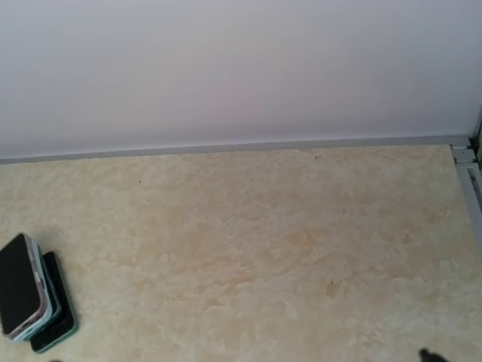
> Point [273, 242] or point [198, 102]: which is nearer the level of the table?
Point [273, 242]
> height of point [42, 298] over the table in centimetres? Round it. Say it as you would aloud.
Four centimetres
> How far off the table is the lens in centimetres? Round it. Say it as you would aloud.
Forty centimetres
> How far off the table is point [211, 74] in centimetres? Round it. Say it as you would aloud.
Thirteen centimetres
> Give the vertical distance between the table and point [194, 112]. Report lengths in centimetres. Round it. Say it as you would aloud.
Six centimetres
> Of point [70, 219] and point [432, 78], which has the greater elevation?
Point [432, 78]
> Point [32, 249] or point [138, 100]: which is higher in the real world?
Point [138, 100]
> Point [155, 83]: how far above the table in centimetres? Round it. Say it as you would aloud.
Twelve centimetres
